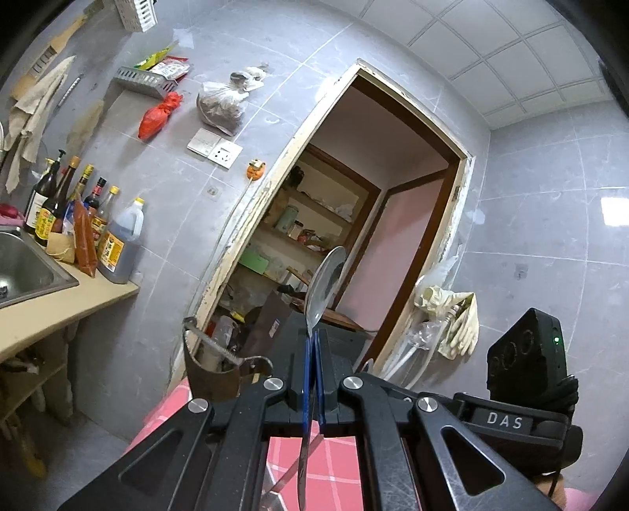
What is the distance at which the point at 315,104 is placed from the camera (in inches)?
28.40

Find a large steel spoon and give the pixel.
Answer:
(325,284)

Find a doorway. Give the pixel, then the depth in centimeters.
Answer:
[354,235], 207.1 centimeters

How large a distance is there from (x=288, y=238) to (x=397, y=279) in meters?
1.030

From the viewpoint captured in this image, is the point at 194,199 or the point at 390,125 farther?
the point at 390,125

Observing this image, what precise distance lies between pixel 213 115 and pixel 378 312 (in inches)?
49.97

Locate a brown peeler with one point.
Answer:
[212, 365]

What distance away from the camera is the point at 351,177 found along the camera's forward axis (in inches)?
79.45

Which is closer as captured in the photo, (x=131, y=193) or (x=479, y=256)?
(x=131, y=193)

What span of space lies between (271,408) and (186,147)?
810 mm

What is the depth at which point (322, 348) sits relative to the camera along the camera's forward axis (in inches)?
4.12

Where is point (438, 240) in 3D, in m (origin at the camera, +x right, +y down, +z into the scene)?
(0.550, -0.143, 0.937)

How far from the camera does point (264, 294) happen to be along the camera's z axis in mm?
1980

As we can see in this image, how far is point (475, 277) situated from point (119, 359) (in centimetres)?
138.3

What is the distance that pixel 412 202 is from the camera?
1.578 m

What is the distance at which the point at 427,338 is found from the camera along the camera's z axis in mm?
766

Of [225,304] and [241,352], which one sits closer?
[241,352]

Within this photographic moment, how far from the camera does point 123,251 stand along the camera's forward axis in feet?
1.731

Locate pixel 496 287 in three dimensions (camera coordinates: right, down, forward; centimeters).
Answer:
(68.3, 5.0, 69.6)

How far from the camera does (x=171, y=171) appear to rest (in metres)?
0.624
